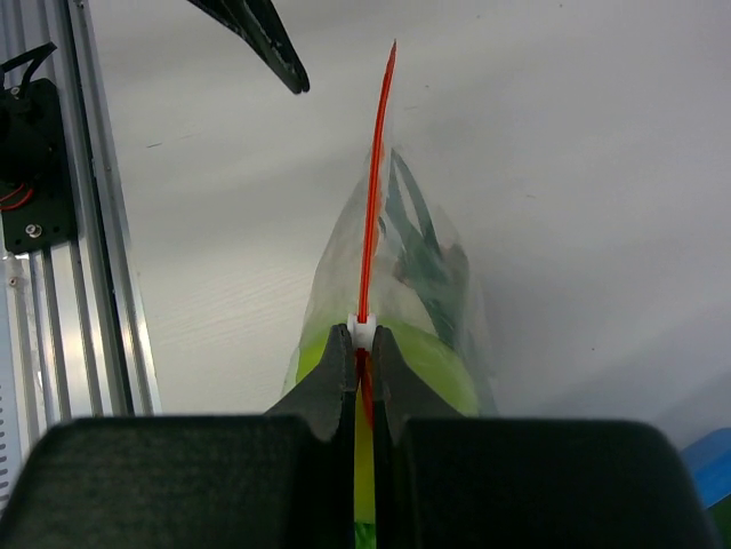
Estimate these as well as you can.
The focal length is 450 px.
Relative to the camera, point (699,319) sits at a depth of 396 mm.
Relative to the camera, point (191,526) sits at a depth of 30 mm.
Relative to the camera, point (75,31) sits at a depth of 530 mm.
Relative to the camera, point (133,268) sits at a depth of 442 mm.
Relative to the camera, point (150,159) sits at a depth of 472 mm.
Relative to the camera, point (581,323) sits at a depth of 401 mm.
